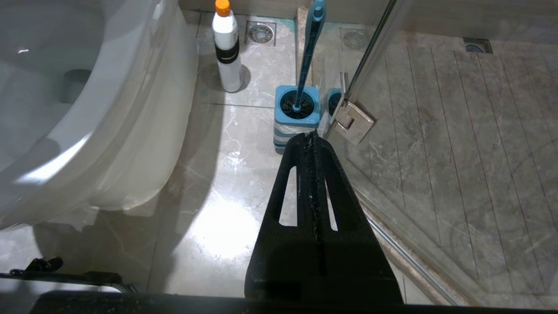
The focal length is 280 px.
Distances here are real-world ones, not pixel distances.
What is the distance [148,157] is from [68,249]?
31.7cm

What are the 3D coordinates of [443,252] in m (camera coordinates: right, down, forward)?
(0.365, 0.217, 0.634)

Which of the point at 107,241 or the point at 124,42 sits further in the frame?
the point at 107,241

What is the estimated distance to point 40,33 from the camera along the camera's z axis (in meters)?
0.51

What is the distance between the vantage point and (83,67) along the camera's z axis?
57.5cm

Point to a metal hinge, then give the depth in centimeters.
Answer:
(353, 122), 48.7 centimeters

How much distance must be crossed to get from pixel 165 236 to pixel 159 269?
76 mm

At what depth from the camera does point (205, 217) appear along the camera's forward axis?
0.70 m

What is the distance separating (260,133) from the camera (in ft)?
2.58

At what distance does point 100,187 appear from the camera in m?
0.45

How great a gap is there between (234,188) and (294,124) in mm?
240

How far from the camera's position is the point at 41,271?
1.640 ft

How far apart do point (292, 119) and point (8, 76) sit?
0.54m

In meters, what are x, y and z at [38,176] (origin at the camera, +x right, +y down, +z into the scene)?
(-0.272, 0.021, 0.306)

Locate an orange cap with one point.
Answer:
(222, 8)

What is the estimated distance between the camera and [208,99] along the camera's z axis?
0.81m

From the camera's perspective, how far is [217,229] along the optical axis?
0.69m

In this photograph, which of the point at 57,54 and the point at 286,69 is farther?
the point at 286,69

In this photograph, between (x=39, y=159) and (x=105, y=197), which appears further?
(x=105, y=197)
